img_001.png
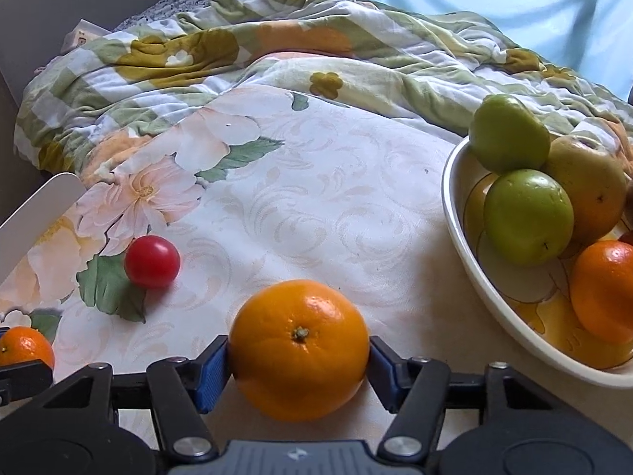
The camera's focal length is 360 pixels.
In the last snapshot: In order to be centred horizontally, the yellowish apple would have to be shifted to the left.
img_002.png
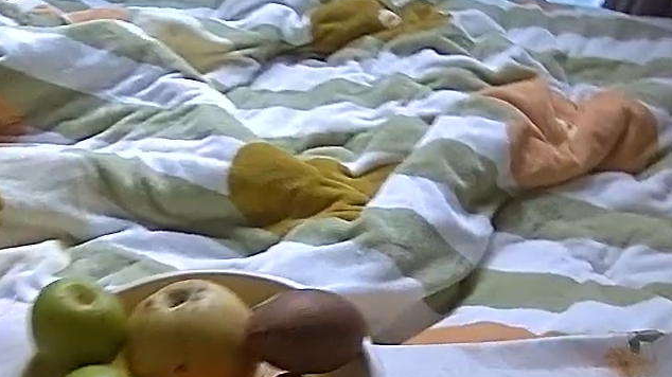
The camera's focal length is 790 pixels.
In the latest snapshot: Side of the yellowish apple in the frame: left.
